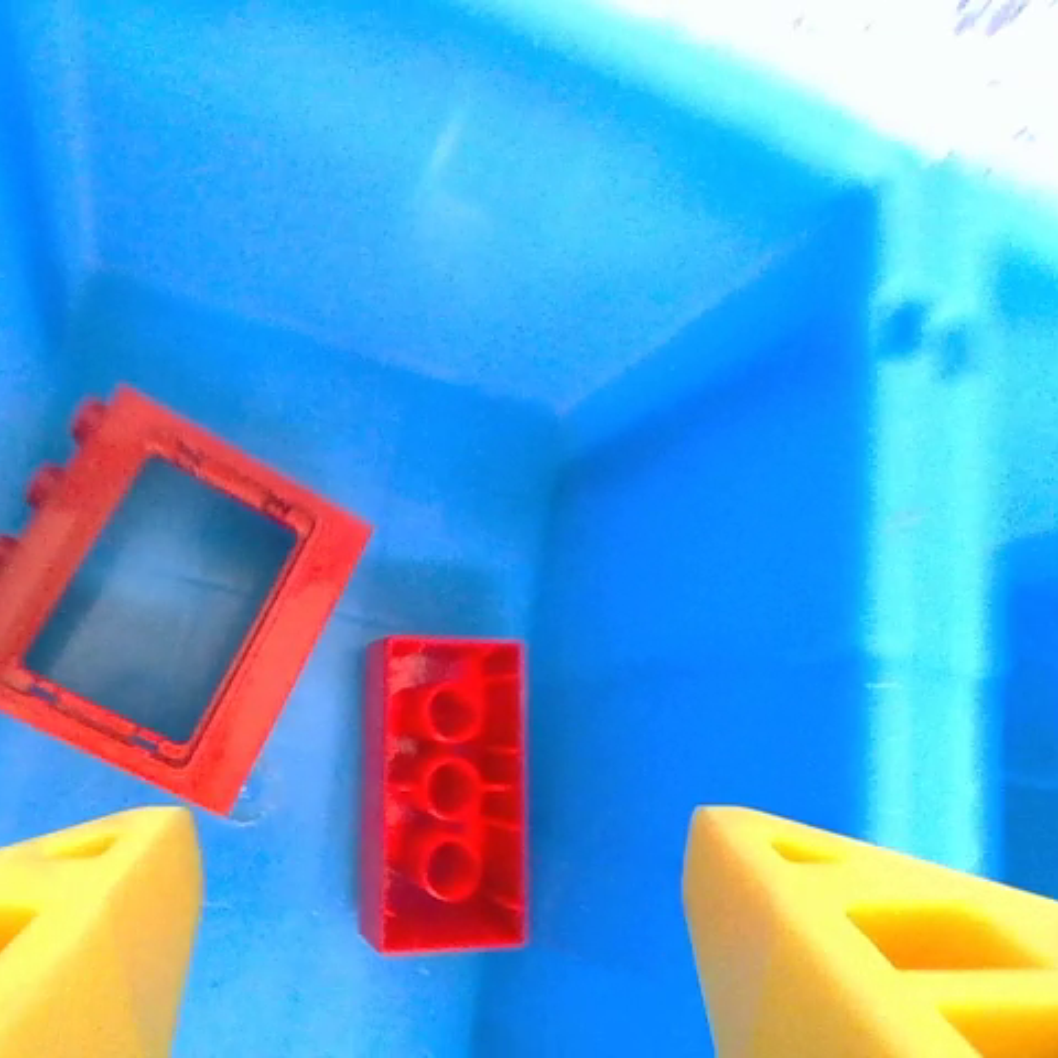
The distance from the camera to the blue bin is 160 mm.
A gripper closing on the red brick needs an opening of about 34 mm.
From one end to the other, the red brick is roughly 63 mm.
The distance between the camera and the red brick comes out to 188 mm.
